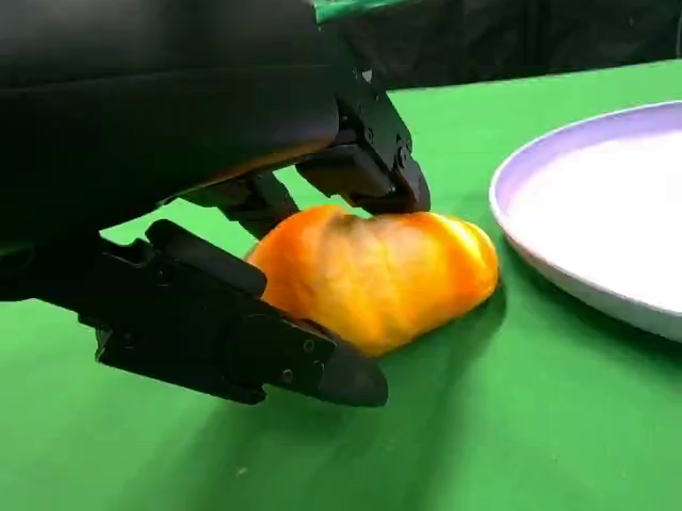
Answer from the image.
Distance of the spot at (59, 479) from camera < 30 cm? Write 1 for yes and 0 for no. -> 1
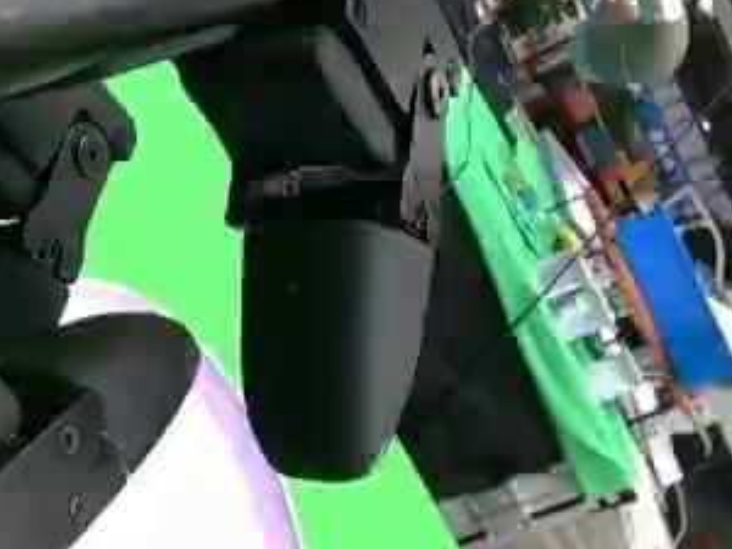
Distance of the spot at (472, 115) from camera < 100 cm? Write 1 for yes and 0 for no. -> 0
